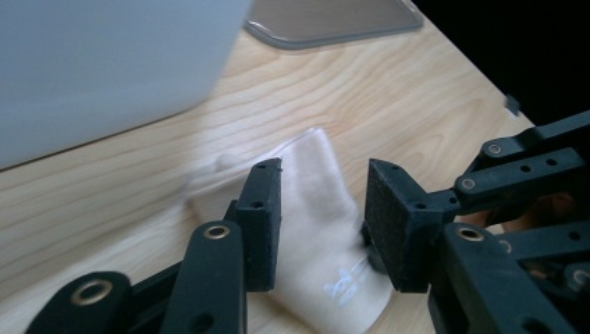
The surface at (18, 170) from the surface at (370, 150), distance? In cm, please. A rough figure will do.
Roughly 19 cm.
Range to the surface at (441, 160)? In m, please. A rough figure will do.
0.25 m from the camera.
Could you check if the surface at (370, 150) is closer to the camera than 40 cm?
Yes.
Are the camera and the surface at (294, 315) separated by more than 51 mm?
Yes.
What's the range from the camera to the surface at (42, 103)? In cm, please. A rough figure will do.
I'd estimate 9 cm.
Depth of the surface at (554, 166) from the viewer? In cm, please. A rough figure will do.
12 cm from the camera.
